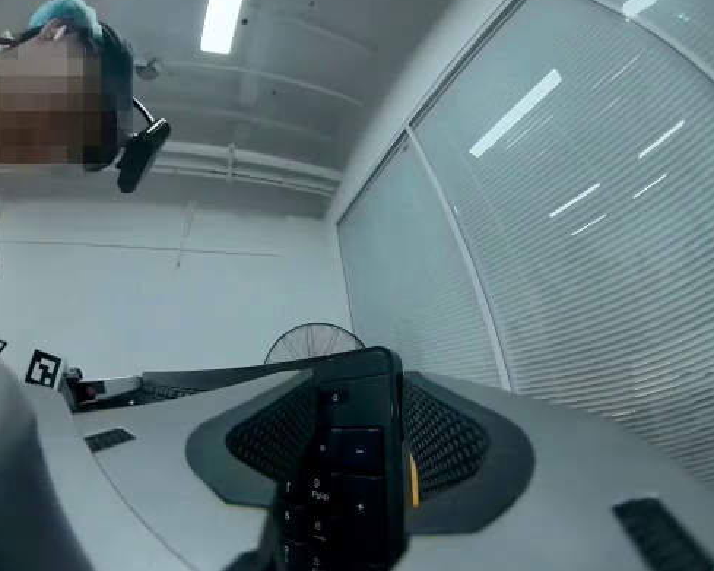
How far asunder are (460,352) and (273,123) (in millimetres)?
2391

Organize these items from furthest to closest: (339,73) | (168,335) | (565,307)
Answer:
(339,73), (168,335), (565,307)

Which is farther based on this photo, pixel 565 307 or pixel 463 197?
pixel 463 197

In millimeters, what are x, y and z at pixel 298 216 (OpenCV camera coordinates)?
(-548, -630, 1955)

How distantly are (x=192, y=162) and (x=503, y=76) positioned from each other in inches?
79.39

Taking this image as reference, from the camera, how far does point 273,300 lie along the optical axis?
1627 mm

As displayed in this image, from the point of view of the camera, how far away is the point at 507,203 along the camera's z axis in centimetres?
62.2

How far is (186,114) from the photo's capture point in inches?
54.79

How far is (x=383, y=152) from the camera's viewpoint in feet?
3.870

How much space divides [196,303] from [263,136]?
1.676 metres

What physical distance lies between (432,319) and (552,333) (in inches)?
19.32

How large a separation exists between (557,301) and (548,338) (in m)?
0.114

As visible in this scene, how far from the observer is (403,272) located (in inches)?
43.63

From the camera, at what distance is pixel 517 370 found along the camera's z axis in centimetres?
61.7

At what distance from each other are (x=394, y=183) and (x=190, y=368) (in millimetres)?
1717

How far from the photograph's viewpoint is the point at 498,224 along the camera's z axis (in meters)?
0.659

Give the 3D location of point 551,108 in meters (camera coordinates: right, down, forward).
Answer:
(0.614, -0.541, 0.418)

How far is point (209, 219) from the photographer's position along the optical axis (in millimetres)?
1566

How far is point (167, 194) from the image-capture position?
1.441 meters

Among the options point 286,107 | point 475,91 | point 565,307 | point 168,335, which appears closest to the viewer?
point 565,307

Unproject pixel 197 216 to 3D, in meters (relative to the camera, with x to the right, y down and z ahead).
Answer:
(-1.299, -0.527, 1.527)

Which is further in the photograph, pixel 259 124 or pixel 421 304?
pixel 259 124

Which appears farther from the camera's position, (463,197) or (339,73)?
(339,73)
